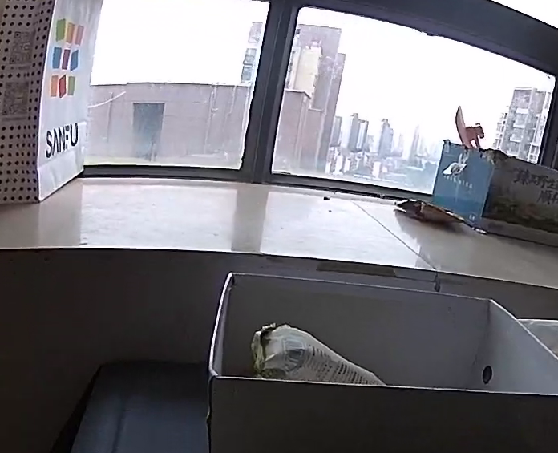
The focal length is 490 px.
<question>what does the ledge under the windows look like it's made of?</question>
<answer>It looks like glossy tile or polished stone.</answer>
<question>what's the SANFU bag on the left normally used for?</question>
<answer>carrying shopping</answer>
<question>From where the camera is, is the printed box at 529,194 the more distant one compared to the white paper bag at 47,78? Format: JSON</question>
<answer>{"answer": true}</answer>
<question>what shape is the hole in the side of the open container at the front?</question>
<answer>round</answer>
